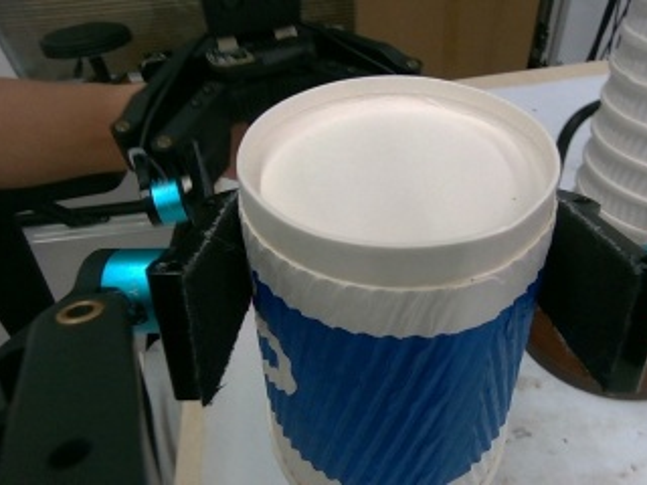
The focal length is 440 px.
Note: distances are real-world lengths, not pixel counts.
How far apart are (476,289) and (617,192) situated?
0.508 ft

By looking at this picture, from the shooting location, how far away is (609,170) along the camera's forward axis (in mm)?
181

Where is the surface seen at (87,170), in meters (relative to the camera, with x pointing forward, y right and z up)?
(0.368, -0.189, 0.058)

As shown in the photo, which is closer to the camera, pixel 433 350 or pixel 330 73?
pixel 433 350

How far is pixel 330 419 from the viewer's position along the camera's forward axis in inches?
3.38

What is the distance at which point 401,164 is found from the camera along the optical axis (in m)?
0.080

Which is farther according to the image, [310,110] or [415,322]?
[310,110]

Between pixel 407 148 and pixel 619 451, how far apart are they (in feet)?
0.694

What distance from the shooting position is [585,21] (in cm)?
179.6

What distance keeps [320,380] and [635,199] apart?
16.4 centimetres

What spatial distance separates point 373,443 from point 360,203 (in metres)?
0.047

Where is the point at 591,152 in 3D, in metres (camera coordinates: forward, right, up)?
(0.193, 0.124, 0.042)

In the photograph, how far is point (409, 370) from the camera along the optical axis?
0.243 feet

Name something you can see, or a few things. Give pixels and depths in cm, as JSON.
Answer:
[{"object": "cup", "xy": [393, 304], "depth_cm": 6.7}]

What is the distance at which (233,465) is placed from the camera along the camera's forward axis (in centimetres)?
22.4

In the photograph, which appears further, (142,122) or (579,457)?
(579,457)

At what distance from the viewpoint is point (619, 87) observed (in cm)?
16.8

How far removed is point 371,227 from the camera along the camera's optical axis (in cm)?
6.9
